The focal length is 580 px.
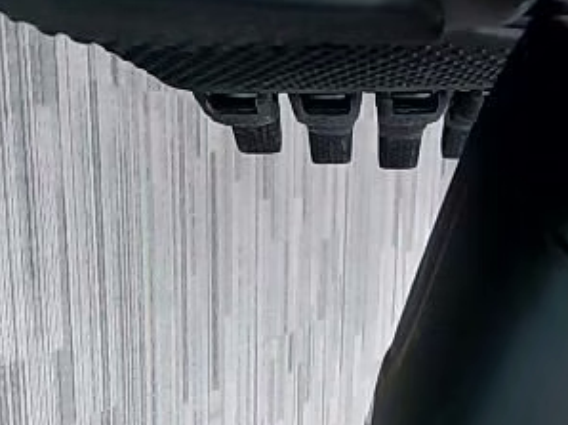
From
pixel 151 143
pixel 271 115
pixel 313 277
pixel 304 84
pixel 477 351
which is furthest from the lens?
pixel 313 277

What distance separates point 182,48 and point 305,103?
0.252 feet

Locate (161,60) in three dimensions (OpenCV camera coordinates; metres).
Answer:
(-0.019, -0.024, 0.095)

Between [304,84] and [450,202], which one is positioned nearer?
[450,202]

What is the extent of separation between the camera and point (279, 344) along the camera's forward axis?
1219 millimetres

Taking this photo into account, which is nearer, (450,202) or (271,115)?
(450,202)

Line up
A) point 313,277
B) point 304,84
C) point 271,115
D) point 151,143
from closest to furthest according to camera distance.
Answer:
point 304,84 → point 271,115 → point 151,143 → point 313,277

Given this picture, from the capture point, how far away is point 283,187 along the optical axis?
1153 mm

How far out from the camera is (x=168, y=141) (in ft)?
2.977

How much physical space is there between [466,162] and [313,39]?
23 millimetres

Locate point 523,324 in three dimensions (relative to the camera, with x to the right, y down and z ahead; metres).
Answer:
(0.025, 0.012, 0.057)

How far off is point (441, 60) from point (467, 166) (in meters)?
0.026

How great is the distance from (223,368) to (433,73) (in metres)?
1.048

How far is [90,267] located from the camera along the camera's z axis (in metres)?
0.828

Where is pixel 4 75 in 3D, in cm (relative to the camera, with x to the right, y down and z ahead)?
(-31.0, -15.6, 70.8)

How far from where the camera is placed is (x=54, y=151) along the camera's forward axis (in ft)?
2.519

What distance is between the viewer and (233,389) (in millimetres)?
1112

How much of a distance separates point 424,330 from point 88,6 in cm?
5.3

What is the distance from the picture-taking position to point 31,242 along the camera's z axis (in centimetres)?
76.0

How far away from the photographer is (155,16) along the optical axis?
0.068m

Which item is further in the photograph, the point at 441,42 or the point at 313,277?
the point at 313,277

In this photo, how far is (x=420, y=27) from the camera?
0.199 feet
